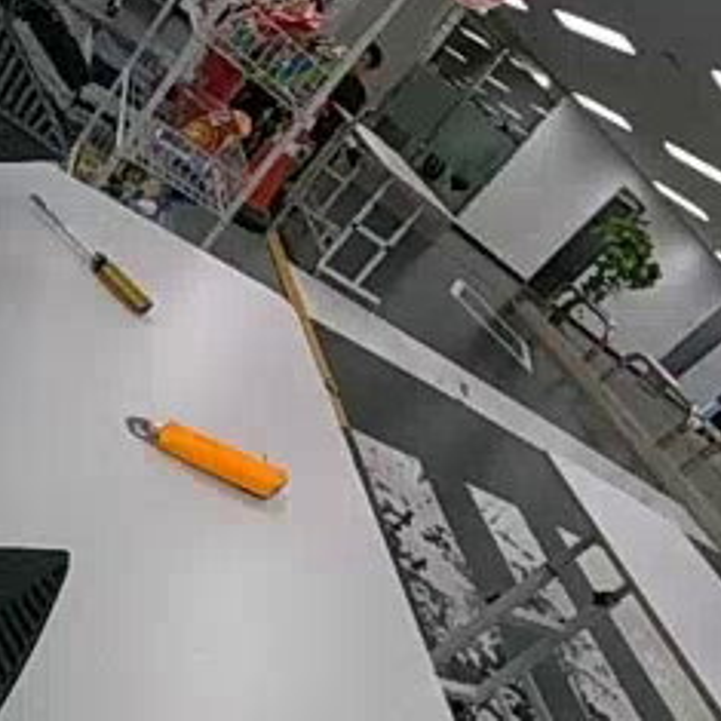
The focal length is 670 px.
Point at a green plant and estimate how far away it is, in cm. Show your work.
Pixel: (627, 268)
Edge pixels: (603, 223), (624, 290)
Apparent span = sqrt((624 - 603)^2 + (290 - 223)^2) = 70 px
Actual span ≈ 80.4 cm
Distance from the camera = focal length * actual span / apparent span = 670 * 80.4 / 70 = 769.5 cm
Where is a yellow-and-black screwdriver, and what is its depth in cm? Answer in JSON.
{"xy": [115, 280], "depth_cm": 67.4}
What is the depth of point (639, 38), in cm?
524.4
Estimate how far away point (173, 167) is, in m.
1.46
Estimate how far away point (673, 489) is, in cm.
608.4
